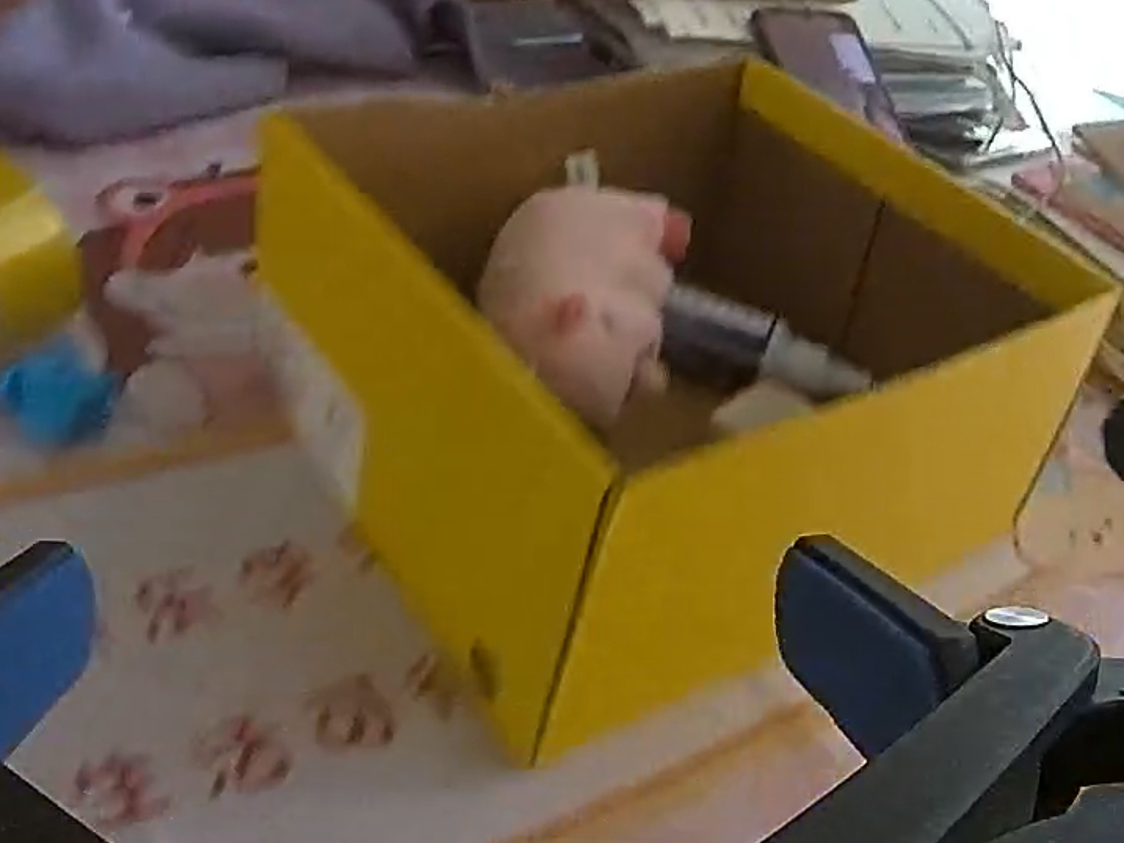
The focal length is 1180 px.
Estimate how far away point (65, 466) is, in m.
0.418
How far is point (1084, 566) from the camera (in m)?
0.422
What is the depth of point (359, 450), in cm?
39.3
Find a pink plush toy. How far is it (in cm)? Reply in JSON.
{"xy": [577, 268], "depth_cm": 42.9}
